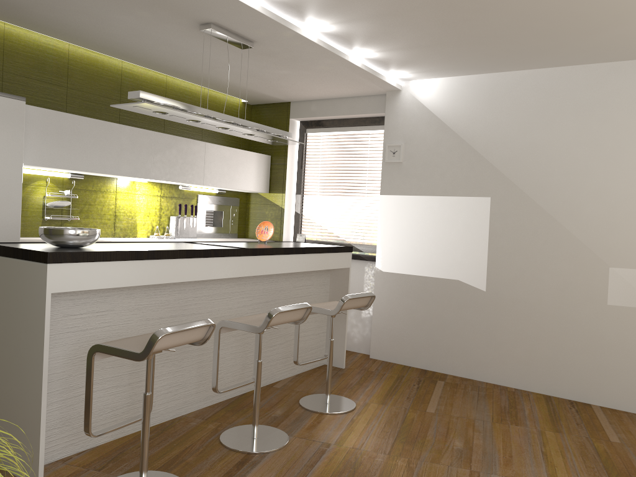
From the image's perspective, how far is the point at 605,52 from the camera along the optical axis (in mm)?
4167

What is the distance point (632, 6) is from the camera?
3310 mm

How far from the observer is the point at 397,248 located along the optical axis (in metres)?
5.39

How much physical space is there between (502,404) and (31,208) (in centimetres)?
402

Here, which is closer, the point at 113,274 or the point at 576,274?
the point at 113,274

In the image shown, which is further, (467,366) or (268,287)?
(467,366)

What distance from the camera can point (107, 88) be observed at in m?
4.87

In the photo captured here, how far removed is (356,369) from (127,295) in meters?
2.53

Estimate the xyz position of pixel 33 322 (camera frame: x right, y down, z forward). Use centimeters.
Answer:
(-137, 41, 266)

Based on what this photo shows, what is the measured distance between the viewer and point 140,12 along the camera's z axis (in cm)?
365

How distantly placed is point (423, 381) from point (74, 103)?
381cm

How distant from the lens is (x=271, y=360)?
448 centimetres

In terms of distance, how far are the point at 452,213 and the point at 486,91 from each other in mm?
1124

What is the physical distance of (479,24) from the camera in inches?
148

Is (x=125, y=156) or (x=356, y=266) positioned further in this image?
(x=356, y=266)

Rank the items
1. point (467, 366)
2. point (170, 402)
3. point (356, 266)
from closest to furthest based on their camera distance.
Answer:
point (170, 402) < point (467, 366) < point (356, 266)

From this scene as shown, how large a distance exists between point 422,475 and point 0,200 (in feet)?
10.5

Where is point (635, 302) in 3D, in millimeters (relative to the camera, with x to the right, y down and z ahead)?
(2472, 496, 4294)

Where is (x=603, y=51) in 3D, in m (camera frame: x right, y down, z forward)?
(2.15, -1.41, 4.14)

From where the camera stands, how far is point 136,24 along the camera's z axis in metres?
3.90

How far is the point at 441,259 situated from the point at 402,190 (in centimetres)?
76

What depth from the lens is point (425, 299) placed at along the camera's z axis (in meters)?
5.23

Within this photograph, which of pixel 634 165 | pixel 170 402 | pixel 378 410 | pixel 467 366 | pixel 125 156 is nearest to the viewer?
pixel 170 402
